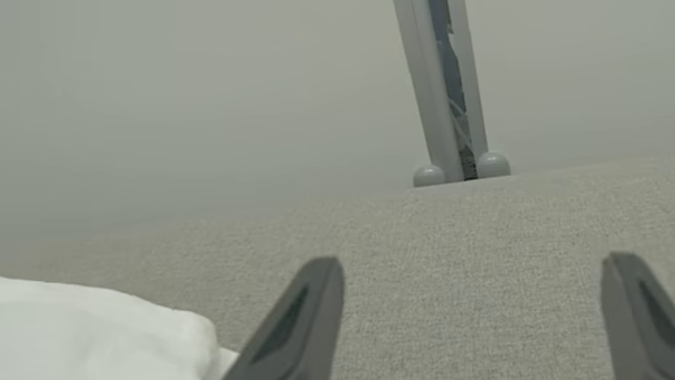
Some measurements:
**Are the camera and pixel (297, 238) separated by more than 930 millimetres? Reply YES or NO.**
NO.

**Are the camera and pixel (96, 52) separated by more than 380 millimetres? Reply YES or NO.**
YES.

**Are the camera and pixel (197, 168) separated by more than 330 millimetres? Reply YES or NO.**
YES.

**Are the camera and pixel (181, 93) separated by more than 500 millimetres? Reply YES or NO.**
YES.

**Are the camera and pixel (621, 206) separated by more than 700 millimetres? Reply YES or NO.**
NO.

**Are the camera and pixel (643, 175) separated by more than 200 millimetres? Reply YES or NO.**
YES.

